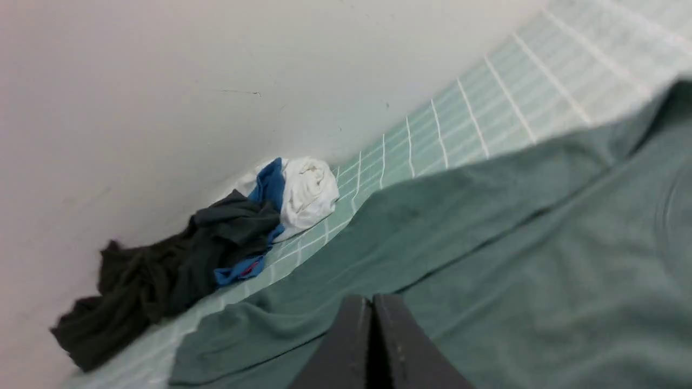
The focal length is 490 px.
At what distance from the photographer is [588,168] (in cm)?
42.0

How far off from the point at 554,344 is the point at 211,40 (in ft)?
2.11

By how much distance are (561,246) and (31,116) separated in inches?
33.71

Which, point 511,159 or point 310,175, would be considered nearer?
point 511,159

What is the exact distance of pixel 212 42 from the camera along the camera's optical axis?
2.449ft

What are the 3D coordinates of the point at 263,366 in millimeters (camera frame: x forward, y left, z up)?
(526, 100, -175)

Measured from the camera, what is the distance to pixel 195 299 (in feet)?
2.63

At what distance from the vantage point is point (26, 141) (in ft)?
2.82

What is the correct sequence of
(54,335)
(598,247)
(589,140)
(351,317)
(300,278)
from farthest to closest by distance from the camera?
1. (54,335)
2. (300,278)
3. (589,140)
4. (598,247)
5. (351,317)

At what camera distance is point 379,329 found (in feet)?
0.32

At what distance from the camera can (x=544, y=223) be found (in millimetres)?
408

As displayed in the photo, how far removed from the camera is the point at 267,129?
0.83 metres

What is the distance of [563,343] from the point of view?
1.052 ft

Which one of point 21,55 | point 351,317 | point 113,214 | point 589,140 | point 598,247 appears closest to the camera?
point 351,317

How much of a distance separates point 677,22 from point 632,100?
0.351ft

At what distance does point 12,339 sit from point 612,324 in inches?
53.50

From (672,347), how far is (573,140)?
231mm

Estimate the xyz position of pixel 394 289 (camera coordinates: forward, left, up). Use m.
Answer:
(0.473, -0.037, -0.084)

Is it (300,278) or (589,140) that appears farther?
(300,278)

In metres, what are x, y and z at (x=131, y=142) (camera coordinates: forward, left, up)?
(0.860, 0.393, 0.106)

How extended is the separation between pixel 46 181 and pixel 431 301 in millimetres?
813

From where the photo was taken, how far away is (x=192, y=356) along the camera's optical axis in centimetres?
64.6

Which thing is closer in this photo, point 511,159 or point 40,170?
point 511,159
